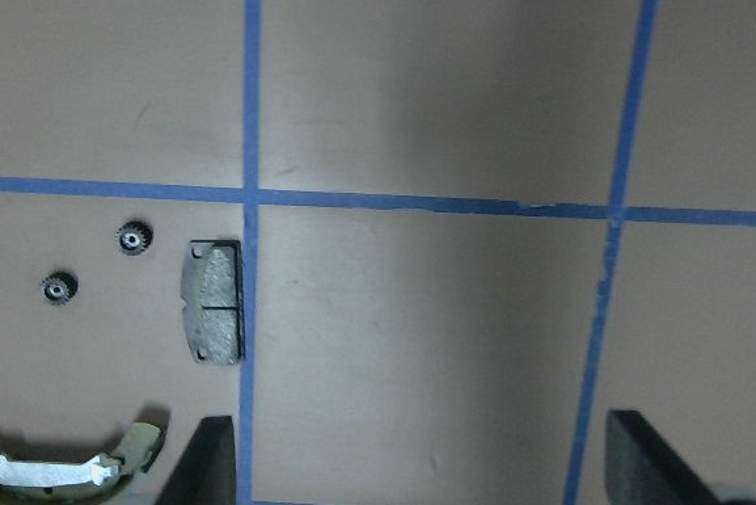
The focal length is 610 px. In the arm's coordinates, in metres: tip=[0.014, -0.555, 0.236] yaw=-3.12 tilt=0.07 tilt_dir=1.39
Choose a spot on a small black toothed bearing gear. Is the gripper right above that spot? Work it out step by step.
Small black toothed bearing gear: pixel (134, 238)
Spot straight below the gripper: (394, 228)
Offset right in the image ≈ -0.172 m
Offset up in the image ≈ -0.001 m
Image right, in the arm's axes = (cos(yaw), sin(yaw)) = (cos(-3.12), sin(-3.12)) = (-1.000, -0.022)
Image up, in the arm's axes = (-sin(yaw), cos(yaw)) = (0.022, -1.000)
Move = offset right · image right + offset up · image up = -0.172 · (-1.000, -0.022) + (-0.001) · (0.022, -1.000) = (0.172, 0.005) m
New position = tip + move = (0.014, -0.555) + (0.172, 0.005) = (0.186, -0.550) m
Distance to move = √(0.172² + 0.005²) = 0.172 m
Lined up (within 0.02 m)? 0.172 ≥ 0.02, so no
